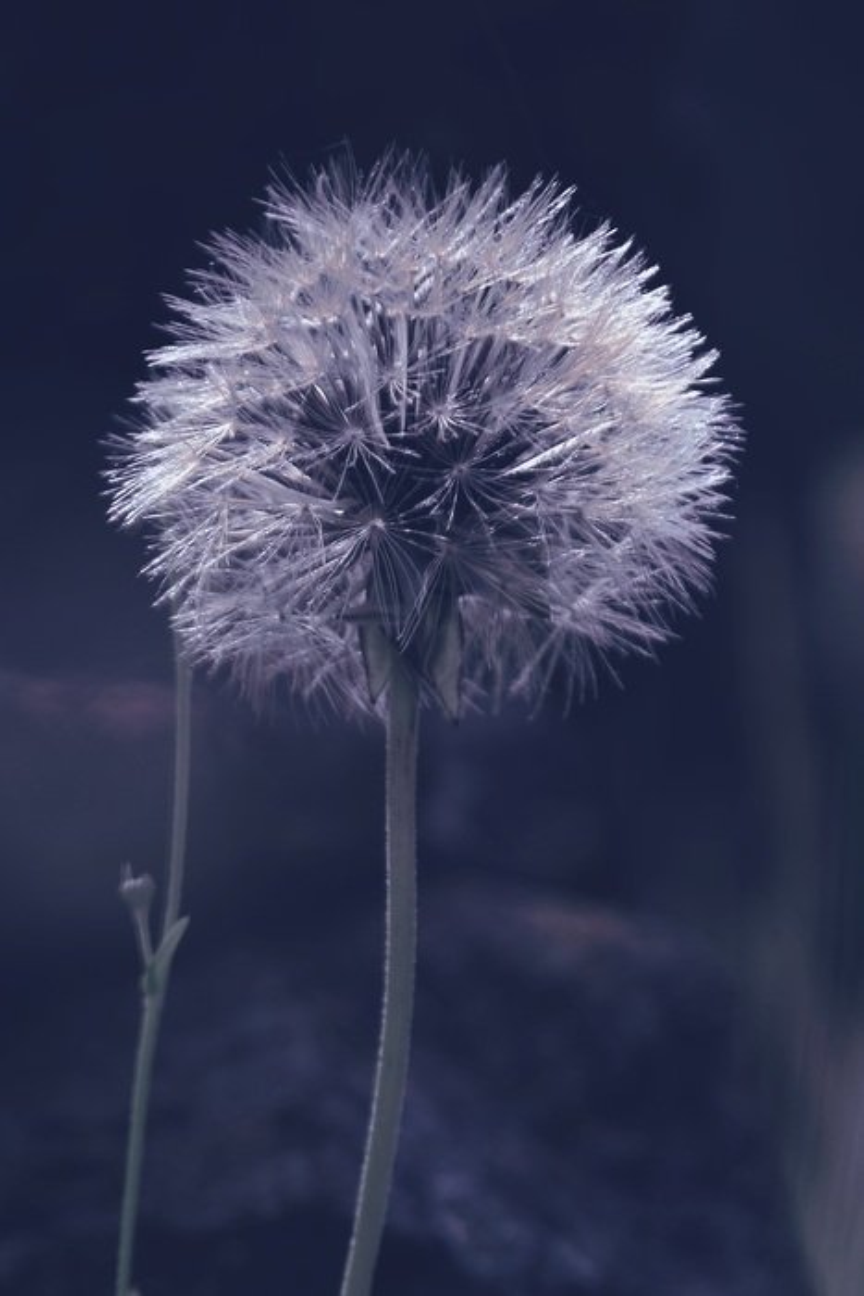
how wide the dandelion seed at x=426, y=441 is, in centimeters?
My estimate is 4.5 centimeters.
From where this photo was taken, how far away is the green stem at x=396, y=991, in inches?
Looks like 5.8 inches.
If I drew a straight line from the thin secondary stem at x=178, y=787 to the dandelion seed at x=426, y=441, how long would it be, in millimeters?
Roughly 38 millimeters in a straight line.
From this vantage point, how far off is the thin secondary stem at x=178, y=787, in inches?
Its depth is about 6.6 inches.
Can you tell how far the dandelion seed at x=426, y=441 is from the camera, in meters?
It's roughly 0.149 meters from the lens.
